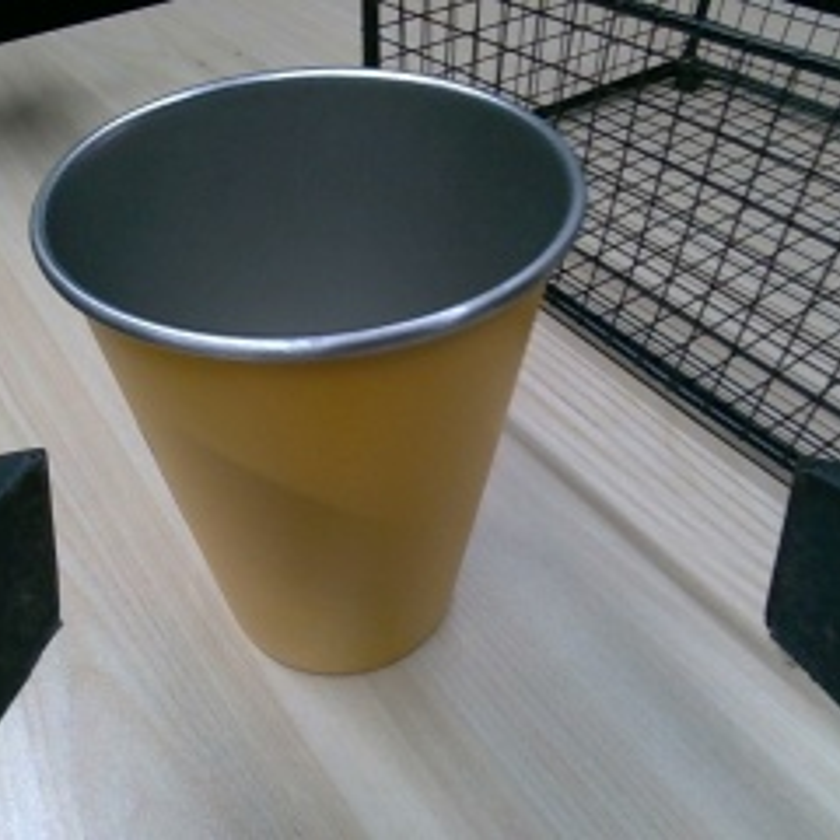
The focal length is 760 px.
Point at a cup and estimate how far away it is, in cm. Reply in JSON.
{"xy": [313, 351], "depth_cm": 9.2}
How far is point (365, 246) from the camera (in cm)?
17.3
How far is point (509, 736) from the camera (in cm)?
16.9
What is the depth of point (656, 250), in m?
0.292
